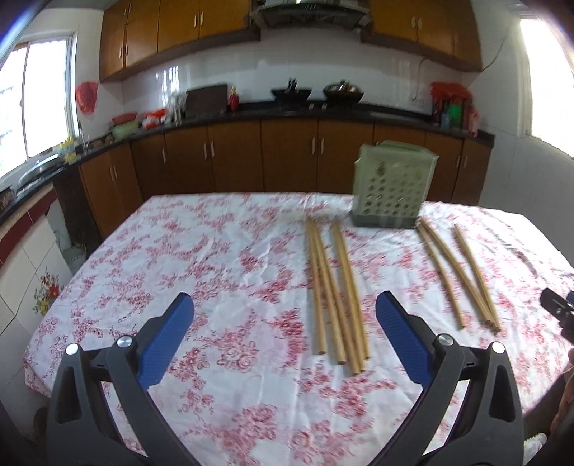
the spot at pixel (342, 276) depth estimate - 1ft.
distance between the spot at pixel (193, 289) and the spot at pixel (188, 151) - 5ft.
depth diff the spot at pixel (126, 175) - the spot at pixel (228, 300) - 4ft.
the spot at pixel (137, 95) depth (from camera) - 5ft.
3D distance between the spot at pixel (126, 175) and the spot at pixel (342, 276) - 6ft.
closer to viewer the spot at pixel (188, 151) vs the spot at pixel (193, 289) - The spot at pixel (193, 289).
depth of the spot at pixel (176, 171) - 5ft.
